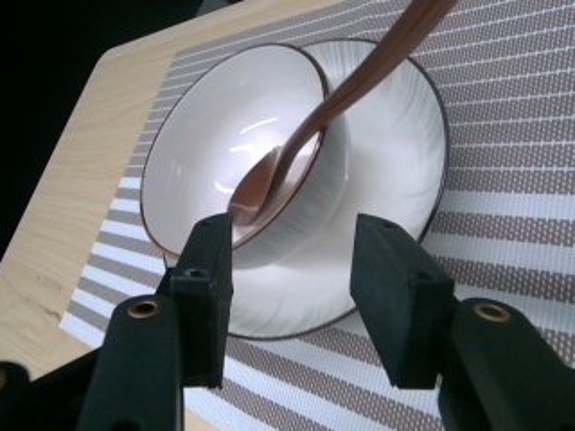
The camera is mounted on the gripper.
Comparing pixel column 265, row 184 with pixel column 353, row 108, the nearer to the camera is pixel column 265, row 184.
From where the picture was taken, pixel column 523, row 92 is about 7.8 inches away.
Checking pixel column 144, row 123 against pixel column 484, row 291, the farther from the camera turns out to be pixel column 144, row 123.
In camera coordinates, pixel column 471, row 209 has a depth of 7.5 inches.
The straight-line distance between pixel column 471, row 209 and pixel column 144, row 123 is 12.6 inches.
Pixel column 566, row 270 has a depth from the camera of 6.4 inches.
